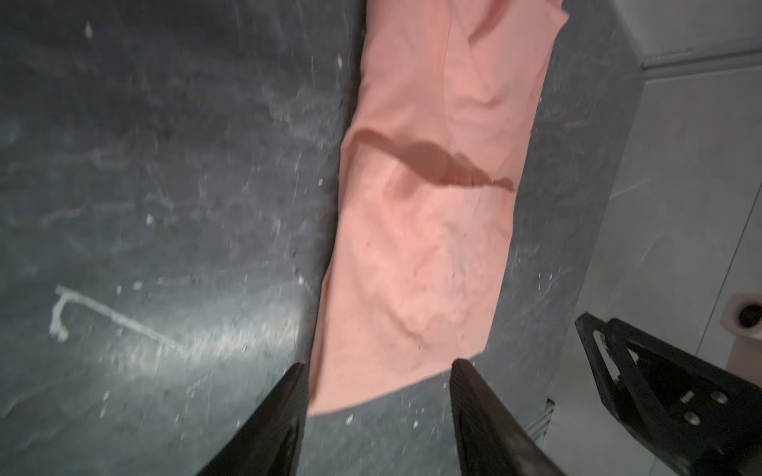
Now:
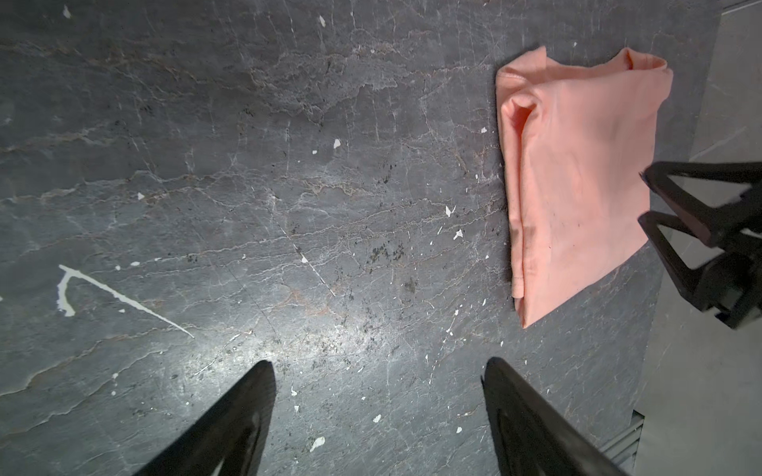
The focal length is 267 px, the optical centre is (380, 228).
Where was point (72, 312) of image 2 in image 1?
[65, 335]
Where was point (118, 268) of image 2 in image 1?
[119, 291]
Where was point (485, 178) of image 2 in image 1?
hidden
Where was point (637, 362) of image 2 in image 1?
[554, 360]
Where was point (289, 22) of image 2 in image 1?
[309, 61]
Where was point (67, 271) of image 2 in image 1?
[63, 295]
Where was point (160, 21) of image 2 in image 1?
[186, 48]
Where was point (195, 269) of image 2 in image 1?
[197, 290]
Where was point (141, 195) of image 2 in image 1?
[149, 219]
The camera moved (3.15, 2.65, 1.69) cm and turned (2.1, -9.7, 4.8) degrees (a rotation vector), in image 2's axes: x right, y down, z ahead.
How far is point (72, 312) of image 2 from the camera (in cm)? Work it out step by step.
Match in image 1: (65, 335)
Lens distortion: small
With the camera's turn undone = (65, 335) rotated by (-2.1, 9.7, -4.8) degrees = (161, 350)
Disparity in x = 161 - 72 = 89 px
Pixels from centre = 161 - 380 = -219 px
Depth = (focal length * move right - pixels from centre * move ahead) / disparity = (267 * 3.15 - (-219) * 1.69) / 89 = (841.05 - (-370.11)) / 89 = 1211.16 / 89 = 13.6 cm
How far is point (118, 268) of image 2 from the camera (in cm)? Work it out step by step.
Match in image 1: (119, 291)
Lens distortion: small
With the camera's turn undone = (119, 291) rotated by (-2.1, 9.7, -4.8) degrees = (199, 310)
Disparity in x = 199 - 118 = 81 px
Pixels from centre = 199 - 380 = -181 px
Depth = (focal length * move right - pixels from centre * move ahead) / disparity = (267 * 3.15 - (-181) * 1.69) / 81 = (841.05 - (-305.89)) / 81 = 1146.94 / 81 = 14.2 cm
